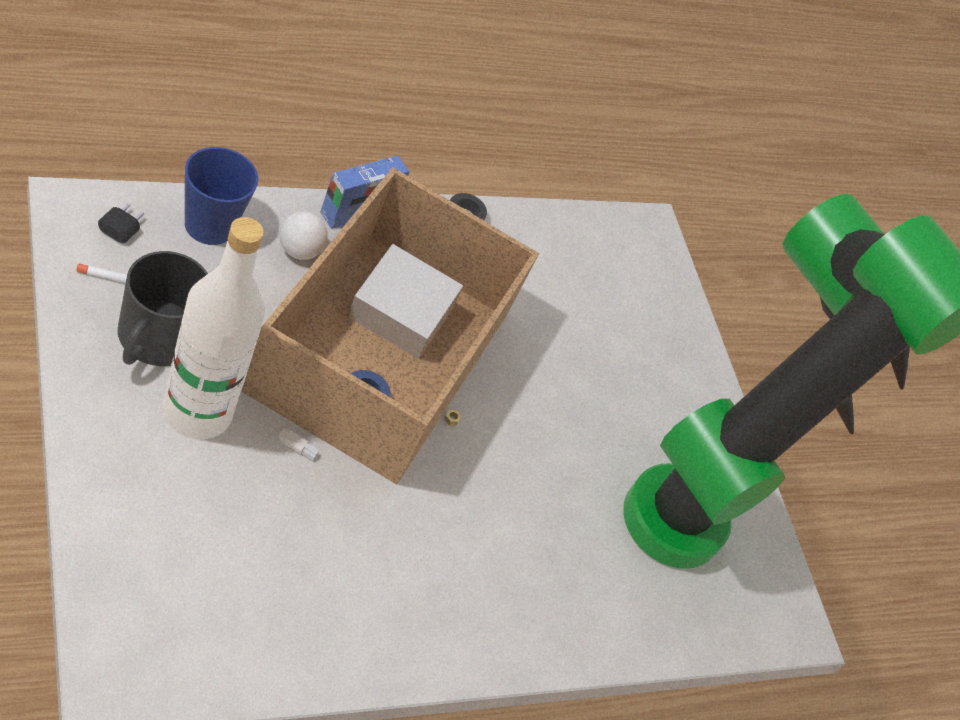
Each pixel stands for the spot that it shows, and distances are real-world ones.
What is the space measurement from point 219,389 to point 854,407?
6.755 feet

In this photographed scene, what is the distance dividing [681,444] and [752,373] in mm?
1675

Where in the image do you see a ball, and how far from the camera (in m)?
(303,235), 1.654 m

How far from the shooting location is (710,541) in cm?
159.4

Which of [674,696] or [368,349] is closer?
[368,349]

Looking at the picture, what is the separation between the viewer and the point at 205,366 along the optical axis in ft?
4.615

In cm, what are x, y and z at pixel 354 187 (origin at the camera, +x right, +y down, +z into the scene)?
(-15.0, -20.6, 169.3)

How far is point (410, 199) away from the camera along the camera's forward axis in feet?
5.502

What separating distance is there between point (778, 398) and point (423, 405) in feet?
1.337

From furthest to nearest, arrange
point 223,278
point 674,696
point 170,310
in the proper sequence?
point 674,696, point 170,310, point 223,278

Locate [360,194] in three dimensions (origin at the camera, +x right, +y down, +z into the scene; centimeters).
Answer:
(-14.4, -20.0, 171.3)

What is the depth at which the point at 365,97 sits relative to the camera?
10.754 feet

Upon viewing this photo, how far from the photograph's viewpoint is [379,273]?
164.8 cm

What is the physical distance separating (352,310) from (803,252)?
1.688ft

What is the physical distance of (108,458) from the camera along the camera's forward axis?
146.3cm

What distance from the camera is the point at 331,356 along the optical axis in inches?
63.92

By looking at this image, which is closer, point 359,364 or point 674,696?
point 359,364

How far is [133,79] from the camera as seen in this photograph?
10.127 ft
